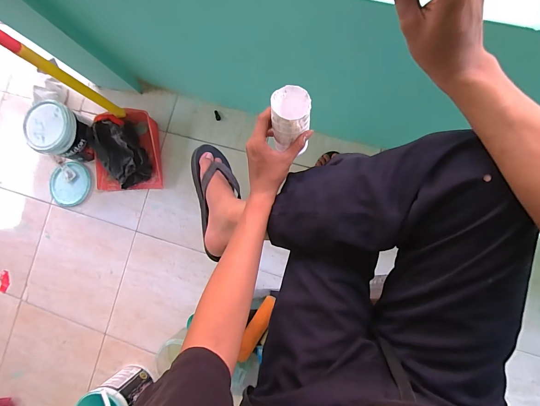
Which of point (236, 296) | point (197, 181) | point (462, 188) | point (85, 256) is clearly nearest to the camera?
point (462, 188)

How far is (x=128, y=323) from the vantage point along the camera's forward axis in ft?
3.468

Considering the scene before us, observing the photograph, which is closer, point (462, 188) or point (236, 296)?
point (462, 188)

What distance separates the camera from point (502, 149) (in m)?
0.277

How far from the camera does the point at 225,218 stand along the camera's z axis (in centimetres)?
54.4

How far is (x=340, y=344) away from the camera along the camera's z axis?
42.8cm

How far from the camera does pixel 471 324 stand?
348mm

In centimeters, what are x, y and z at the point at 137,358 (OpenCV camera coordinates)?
(-49.1, 57.5, 106.3)

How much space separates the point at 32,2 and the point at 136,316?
3.172 feet

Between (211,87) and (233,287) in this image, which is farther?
(211,87)

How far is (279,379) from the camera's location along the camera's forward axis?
416 mm

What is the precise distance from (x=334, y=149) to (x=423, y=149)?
693 millimetres

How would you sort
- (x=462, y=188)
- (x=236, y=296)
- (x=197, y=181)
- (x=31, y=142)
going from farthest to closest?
(x=31, y=142) > (x=197, y=181) > (x=236, y=296) > (x=462, y=188)

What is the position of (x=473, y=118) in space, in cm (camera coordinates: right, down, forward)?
(20.6, -8.6, 29.1)

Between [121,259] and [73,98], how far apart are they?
0.689 meters

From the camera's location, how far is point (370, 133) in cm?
101.5

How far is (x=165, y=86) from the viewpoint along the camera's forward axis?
3.684ft

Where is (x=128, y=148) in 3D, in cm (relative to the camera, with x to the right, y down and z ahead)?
(-49.4, -18.9, 100.3)

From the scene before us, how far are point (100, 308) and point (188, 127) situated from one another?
75.4 cm

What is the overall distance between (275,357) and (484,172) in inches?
14.68

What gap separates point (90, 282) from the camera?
1.080 m

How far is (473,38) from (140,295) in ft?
3.823

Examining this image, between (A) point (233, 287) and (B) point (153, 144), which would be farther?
(B) point (153, 144)
